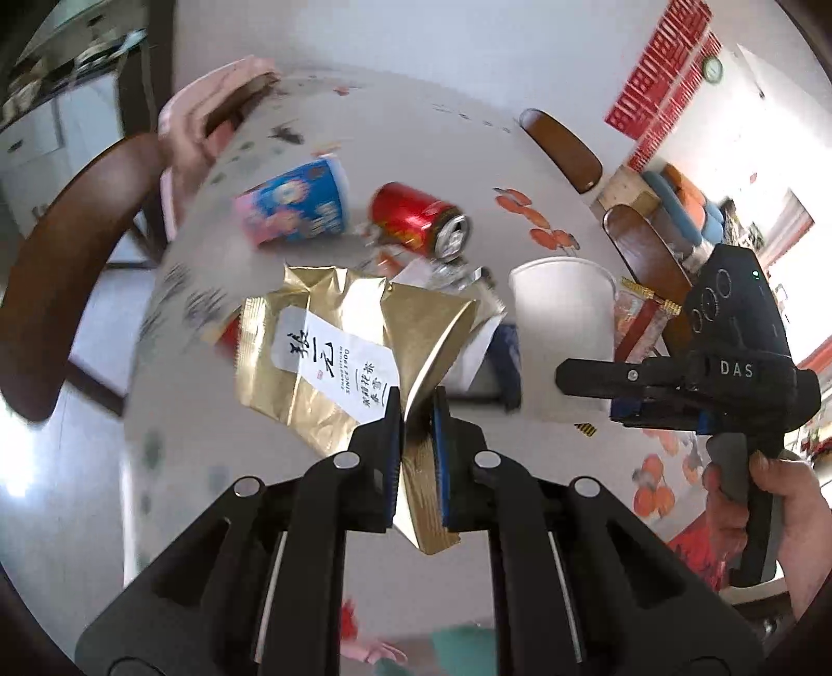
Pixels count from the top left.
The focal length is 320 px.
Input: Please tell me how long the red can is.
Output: 11.5 cm.
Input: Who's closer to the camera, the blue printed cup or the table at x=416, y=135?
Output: The blue printed cup.
